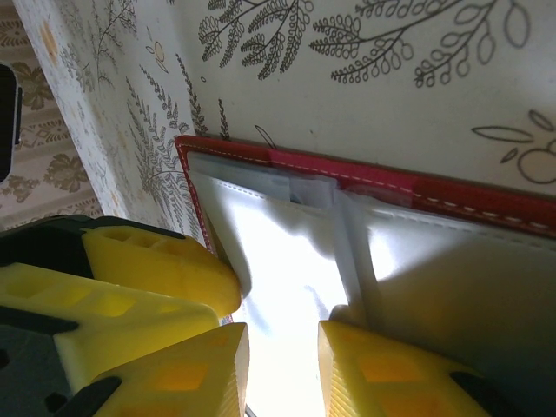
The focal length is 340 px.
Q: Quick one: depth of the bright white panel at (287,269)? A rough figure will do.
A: About 98 millimeters
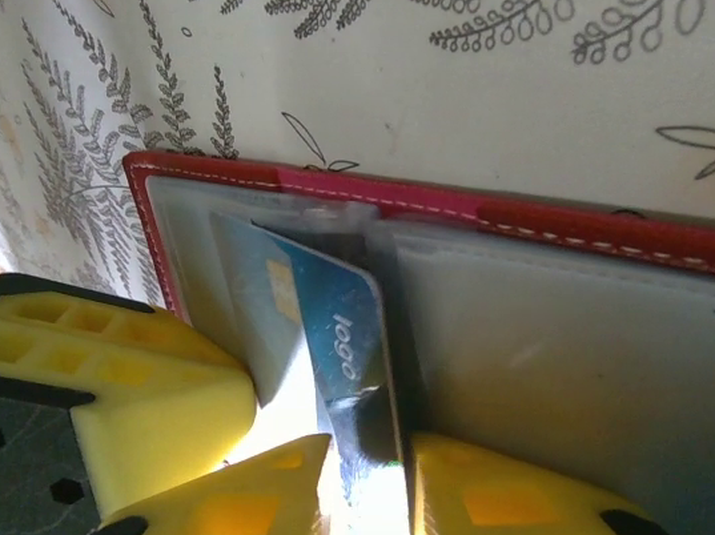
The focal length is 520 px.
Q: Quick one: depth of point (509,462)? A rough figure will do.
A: About 77 millimeters
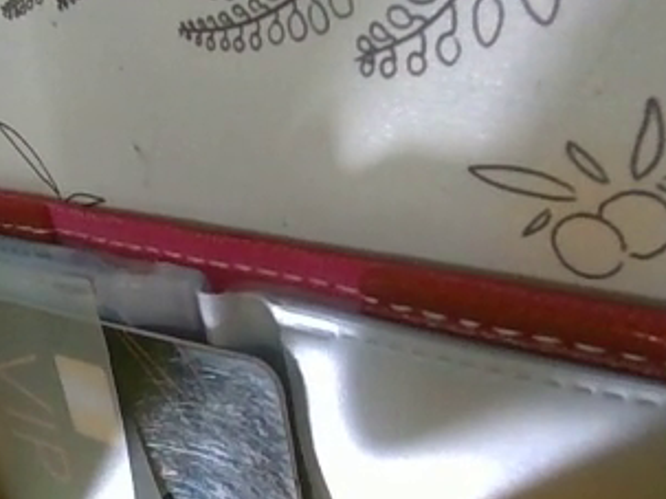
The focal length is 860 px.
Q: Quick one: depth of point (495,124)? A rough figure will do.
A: About 64 millimeters
